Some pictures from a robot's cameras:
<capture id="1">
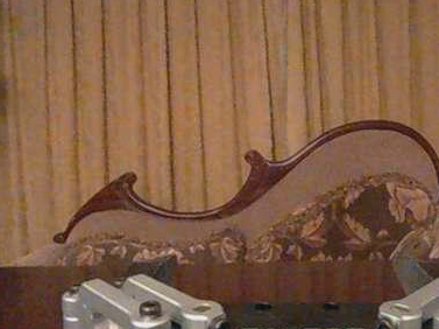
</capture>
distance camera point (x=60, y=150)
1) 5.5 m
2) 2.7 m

2

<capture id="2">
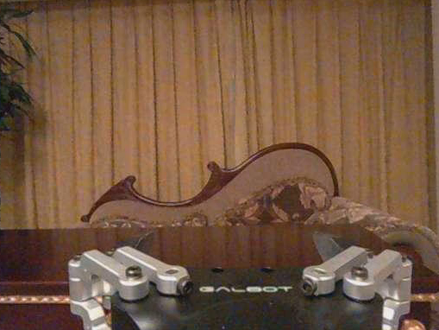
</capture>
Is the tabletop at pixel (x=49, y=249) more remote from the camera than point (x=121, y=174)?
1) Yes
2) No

2

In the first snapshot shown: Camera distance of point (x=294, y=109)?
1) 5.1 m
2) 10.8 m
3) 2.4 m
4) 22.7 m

3

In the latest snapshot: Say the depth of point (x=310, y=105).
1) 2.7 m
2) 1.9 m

1

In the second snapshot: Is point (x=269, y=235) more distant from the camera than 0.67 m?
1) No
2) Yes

2

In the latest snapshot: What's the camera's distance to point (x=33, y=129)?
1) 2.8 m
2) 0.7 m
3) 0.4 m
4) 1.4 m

1

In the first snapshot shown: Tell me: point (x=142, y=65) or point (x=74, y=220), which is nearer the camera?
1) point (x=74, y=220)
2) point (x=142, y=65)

1

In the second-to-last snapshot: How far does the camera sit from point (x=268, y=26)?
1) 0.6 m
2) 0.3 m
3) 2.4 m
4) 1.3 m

3

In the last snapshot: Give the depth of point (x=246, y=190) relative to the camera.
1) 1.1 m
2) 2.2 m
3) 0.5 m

2

